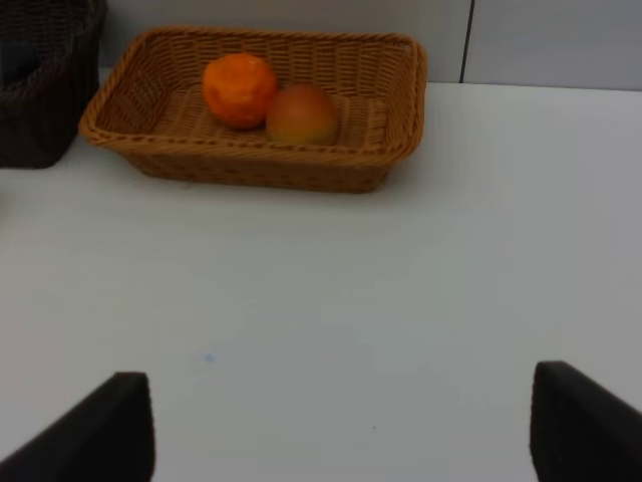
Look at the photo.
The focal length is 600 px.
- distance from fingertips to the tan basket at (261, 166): 43 cm
